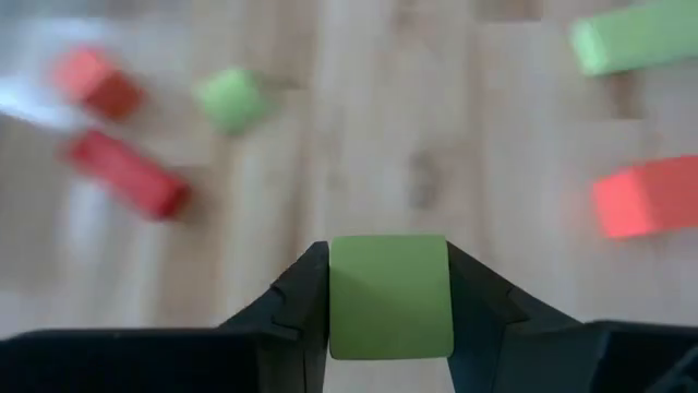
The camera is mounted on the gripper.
Input: How far should the jaws open to grab the deep red bar located at (125, 176)?
(A) 2.7 cm (B) 1.6 cm (C) 0.5 cm (D) 0.9 cm
Output: (A)
Input: Which has the larger distance to the camera, the deep red bar located at (125, 176) or the orange-red bar located at (648, 198)?
(A) the deep red bar (B) the orange-red bar
Output: (A)
Input: distance camera the longer yellow-green bar located at (638, 35)
(A) 9.6 cm (B) 18.1 cm
Output: (B)
